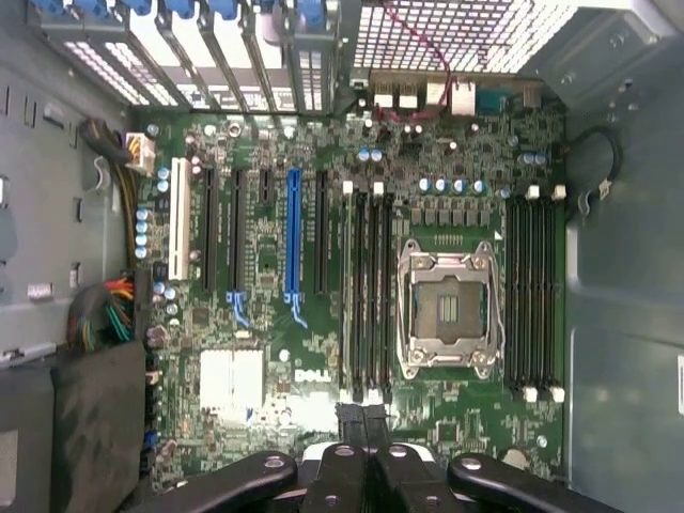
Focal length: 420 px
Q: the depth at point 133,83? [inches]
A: 10.4 in
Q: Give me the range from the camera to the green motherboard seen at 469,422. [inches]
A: 12.4 in
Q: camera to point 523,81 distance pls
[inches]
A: 11.5 in
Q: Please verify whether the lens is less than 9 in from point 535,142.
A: Nope
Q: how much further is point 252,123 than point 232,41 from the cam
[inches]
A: 3.8 in
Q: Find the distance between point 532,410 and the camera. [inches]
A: 12.5 in
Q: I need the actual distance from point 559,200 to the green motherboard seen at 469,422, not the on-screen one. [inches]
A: 7.1 in
